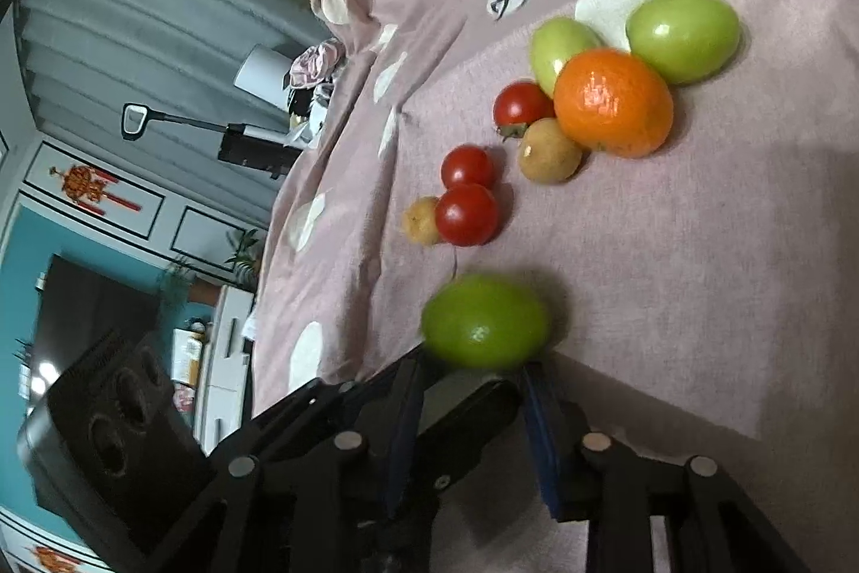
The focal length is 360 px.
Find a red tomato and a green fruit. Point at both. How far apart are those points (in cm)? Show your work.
Red tomato: at (465, 214), depth: about 15.1 cm
Green fruit: at (685, 32), depth: about 8.7 cm
Gap in the image plane: about 9.6 cm
Depth gap = 15.1 - 8.7 = 6.4 cm
Total distance = sqrt(gap in the image plane^2 + depth gap^2) = sqrt(9.6^2 + 6.4^2) = 11.5 cm
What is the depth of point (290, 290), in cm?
34.4
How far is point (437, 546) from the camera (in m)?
0.122
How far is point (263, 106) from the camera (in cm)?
113.5
